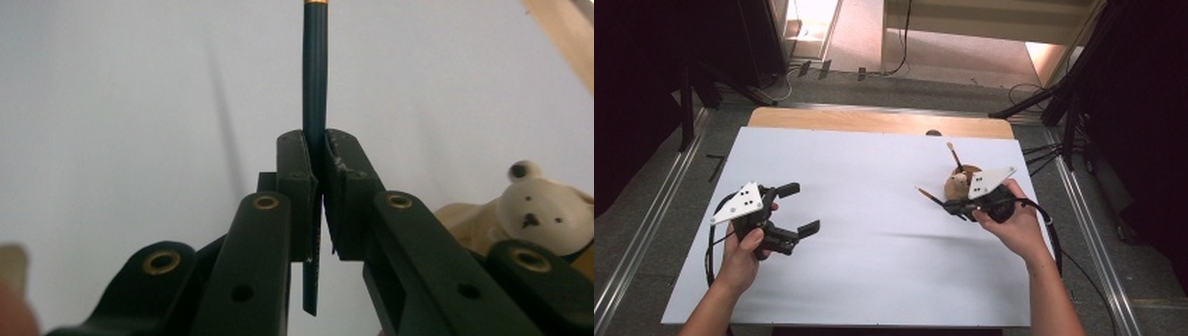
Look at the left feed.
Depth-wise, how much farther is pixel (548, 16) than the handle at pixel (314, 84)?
240 millimetres
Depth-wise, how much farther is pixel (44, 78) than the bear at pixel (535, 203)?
107 millimetres
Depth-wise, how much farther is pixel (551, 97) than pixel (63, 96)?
51 millimetres
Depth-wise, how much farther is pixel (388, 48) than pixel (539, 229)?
157 millimetres
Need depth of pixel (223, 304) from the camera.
46 millimetres
